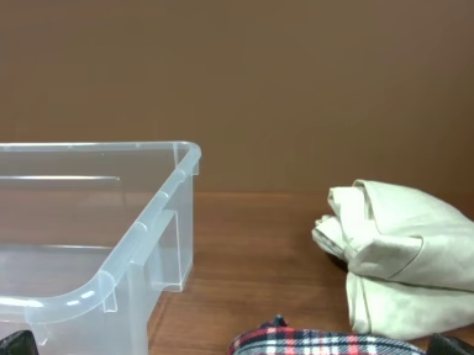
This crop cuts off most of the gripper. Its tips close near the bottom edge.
**what's the side-to-side gap from the fingers to the white garment seen at column 436, row 276
Report lengths in inches. No need to be exact.**
right 6 in

**How far must I push the gripper forward so the fingertips line up with the white garment seen at column 436, row 276? Report lengths in inches. No need to be exact.**
8 in

